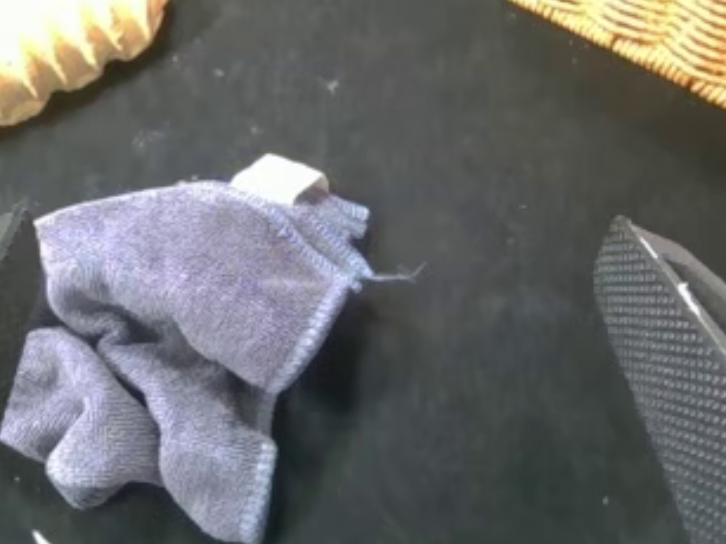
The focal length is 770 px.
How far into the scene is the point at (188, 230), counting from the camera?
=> approx. 23.3 cm
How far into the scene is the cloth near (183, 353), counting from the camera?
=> approx. 24.3 cm
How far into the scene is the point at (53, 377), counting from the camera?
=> approx. 23.7 cm
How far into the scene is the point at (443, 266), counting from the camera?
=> approx. 27.7 cm
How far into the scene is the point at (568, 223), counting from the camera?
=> approx. 27.7 cm
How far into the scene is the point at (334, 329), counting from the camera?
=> approx. 27.2 cm
